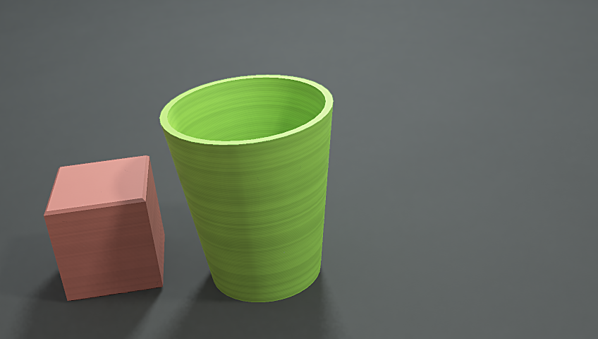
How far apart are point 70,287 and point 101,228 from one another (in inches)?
1.34

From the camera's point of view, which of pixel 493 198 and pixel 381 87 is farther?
pixel 381 87

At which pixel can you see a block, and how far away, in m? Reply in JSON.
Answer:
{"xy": [106, 228], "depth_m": 0.324}

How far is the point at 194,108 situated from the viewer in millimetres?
333

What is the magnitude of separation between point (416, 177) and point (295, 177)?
13.6cm

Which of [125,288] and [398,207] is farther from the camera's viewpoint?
[398,207]

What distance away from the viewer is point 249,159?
0.284 m

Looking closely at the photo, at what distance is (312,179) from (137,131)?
9.03 inches

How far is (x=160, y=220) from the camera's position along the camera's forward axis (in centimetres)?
37.0

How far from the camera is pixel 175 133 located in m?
0.294

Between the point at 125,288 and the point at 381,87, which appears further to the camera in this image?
the point at 381,87

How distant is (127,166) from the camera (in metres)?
0.350

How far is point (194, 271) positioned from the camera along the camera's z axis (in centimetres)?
35.2

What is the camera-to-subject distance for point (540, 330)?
29.7cm

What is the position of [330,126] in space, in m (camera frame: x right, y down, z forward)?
(0.013, -0.017, 0.308)

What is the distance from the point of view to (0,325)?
1.076 feet

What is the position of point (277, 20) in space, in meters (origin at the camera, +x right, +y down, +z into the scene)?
(-0.020, -0.140, 0.704)

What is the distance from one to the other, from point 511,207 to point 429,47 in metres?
0.251
